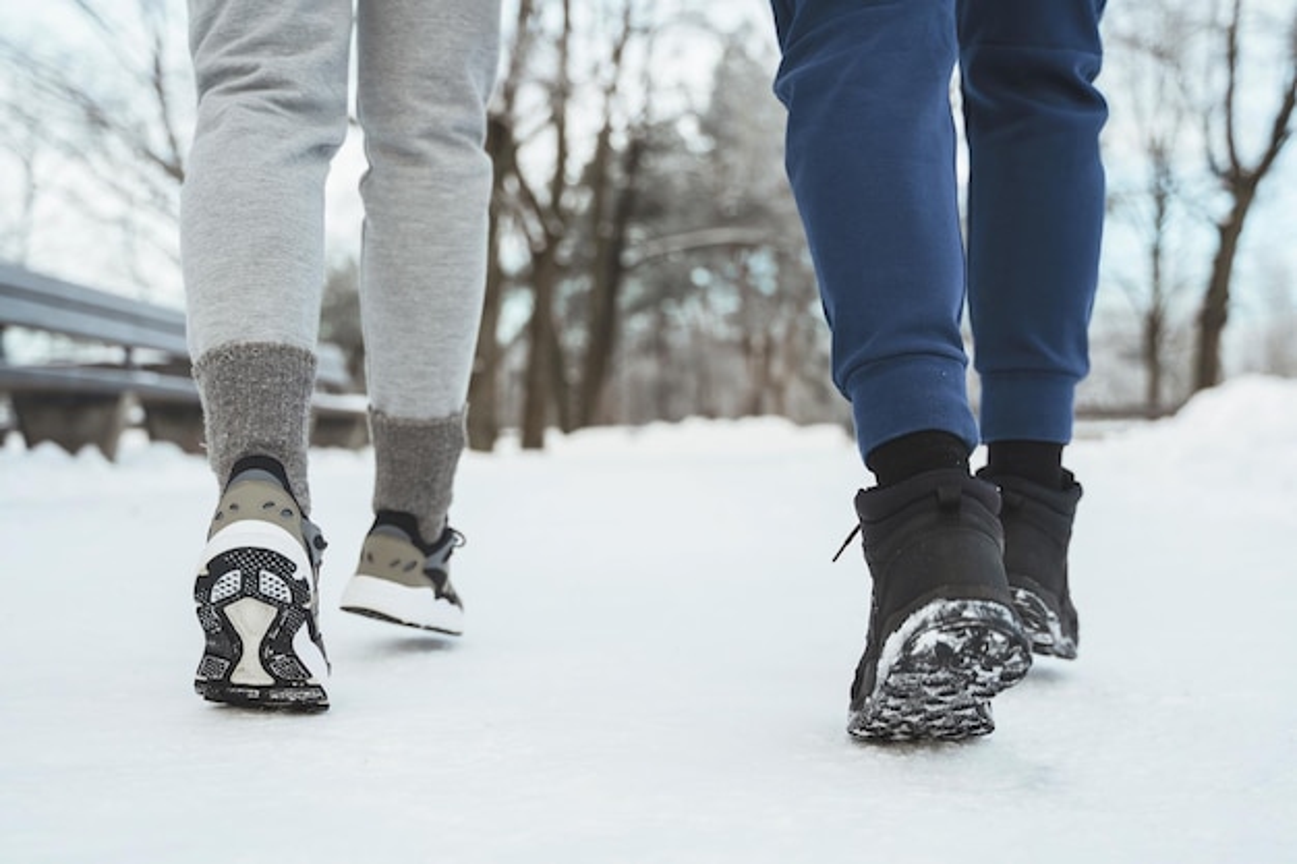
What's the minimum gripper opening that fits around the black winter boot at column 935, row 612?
0.3 feet

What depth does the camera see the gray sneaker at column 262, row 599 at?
4.1 feet

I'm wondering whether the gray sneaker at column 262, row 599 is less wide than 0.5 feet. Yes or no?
Yes

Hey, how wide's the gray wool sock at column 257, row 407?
0.3 feet

